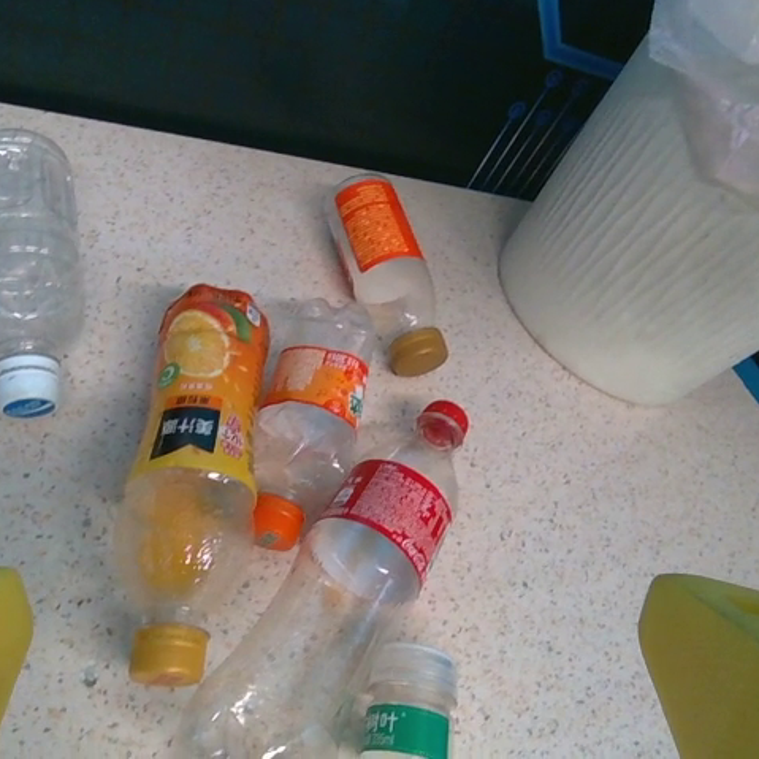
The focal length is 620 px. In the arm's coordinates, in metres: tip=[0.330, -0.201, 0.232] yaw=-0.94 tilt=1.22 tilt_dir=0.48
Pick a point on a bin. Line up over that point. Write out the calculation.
Bin: at (642, 268)
Going straight down, the gripper lands: below the image
Offset right in the image ≈ 0.276 m
Offset up in the image ≈ 0.317 m
Image right, in the arm's axes = (cos(yaw), sin(yaw)) = (cos(-0.94), sin(-0.94)) = (0.590, -0.808)
Image up, in the arm's axes = (-sin(yaw), cos(yaw)) = (0.808, 0.590)
Move = offset right × image right + offset up × image up = 0.276 × (0.590, -0.808) + 0.317 × (0.808, 0.590) = (0.419, -0.036) m
Target = tip + move = (0.330, -0.201) + (0.419, -0.036) = (0.749, -0.237) m
Length of the move = √(0.419² + (-0.036)²) = 0.421 m
Lined up to begin with (within 0.02 m)? 0.421 ≥ 0.02, so no
